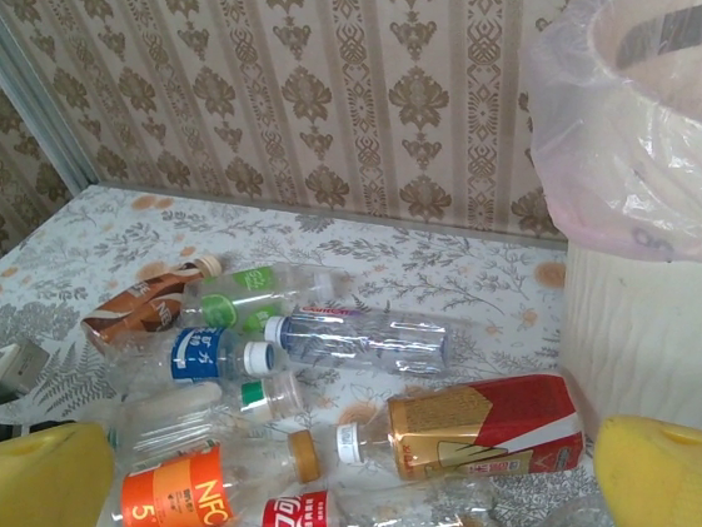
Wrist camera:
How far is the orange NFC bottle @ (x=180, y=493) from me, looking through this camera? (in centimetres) about 36.4 centimetres
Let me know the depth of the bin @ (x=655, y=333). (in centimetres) about 26.8 centimetres
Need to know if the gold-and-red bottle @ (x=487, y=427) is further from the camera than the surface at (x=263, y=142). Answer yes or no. no
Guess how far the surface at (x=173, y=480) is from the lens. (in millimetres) about 369 millimetres
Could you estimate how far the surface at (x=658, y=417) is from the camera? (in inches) about 12.1 inches
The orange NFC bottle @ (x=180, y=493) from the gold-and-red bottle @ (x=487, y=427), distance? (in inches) about 9.2 inches
